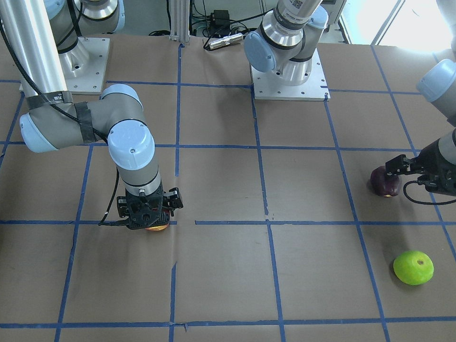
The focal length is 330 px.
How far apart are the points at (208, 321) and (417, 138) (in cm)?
84.5
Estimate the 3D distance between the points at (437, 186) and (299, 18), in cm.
48.3
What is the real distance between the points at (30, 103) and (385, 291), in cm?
87.5
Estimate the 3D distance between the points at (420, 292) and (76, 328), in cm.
80.2
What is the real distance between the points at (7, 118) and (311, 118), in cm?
93.2
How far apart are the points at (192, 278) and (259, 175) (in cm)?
34.3
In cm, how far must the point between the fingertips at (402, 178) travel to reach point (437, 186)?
17.9
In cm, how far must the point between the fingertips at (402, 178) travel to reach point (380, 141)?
19.3
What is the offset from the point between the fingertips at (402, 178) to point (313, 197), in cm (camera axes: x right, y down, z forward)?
-21.3, 5.2, 4.8
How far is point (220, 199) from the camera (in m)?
0.894
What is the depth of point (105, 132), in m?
0.630
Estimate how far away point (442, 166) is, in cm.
70.3
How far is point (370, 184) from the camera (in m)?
0.925
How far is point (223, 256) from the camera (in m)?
0.812
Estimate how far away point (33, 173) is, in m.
0.904
